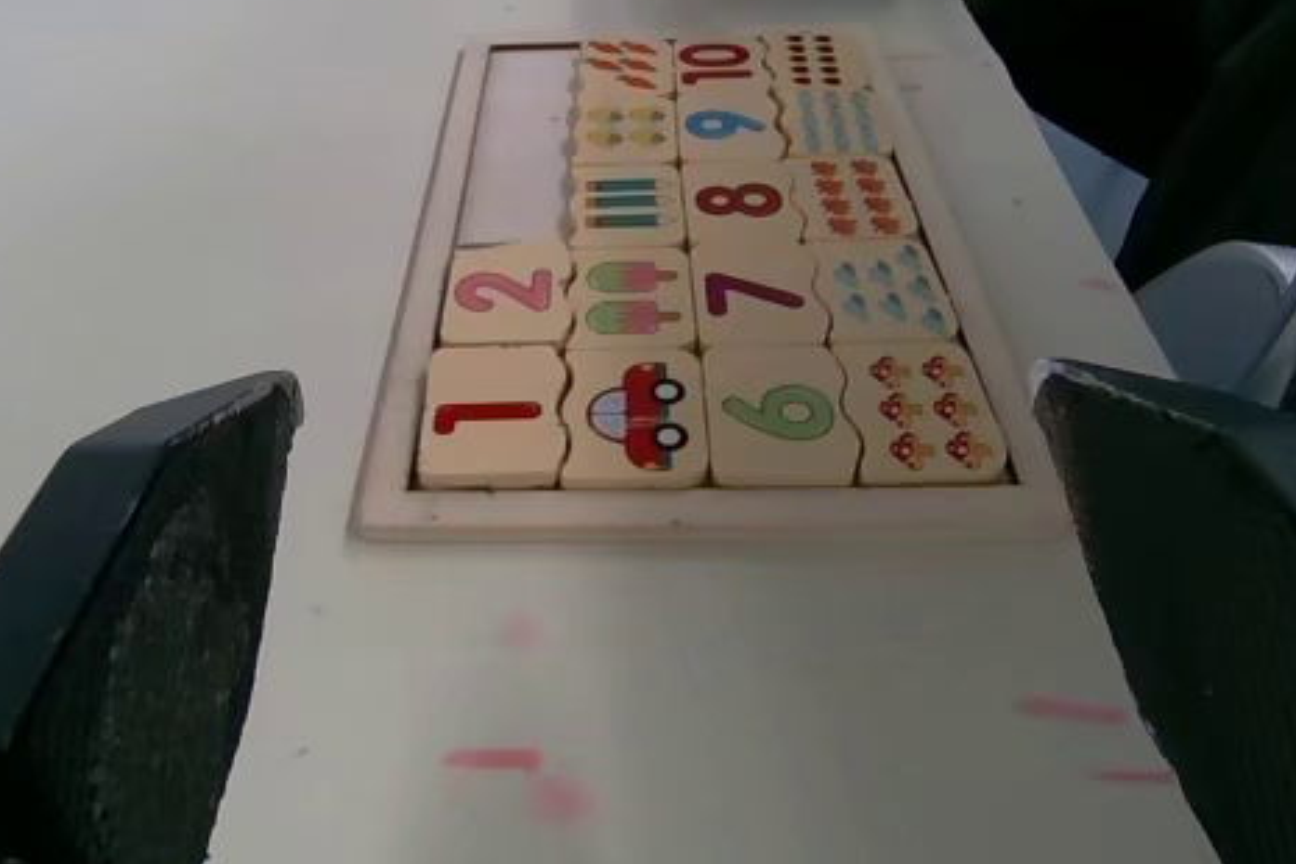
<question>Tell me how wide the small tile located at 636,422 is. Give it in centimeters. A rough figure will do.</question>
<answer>About 3 cm</answer>
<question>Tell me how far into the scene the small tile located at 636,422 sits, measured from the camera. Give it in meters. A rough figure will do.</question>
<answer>About 0.21 m</answer>
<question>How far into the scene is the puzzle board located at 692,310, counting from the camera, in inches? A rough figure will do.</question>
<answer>About 9 in</answer>
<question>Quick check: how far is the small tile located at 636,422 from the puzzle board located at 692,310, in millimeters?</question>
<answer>About 36 mm</answer>
